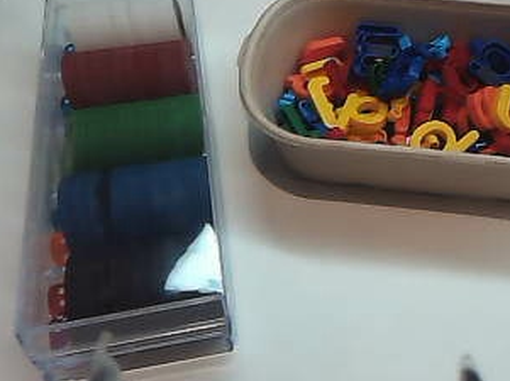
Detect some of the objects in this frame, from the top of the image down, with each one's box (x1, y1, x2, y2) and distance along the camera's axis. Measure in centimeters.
colorful plastic letter: [307, 75, 342, 129], 39.0 cm
green poker chip stack: [63, 93, 203, 173], 35.0 cm
colorful plastic letter: [408, 120, 480, 151], 36.9 cm
blue poker chip stack: [54, 157, 212, 251], 31.9 cm

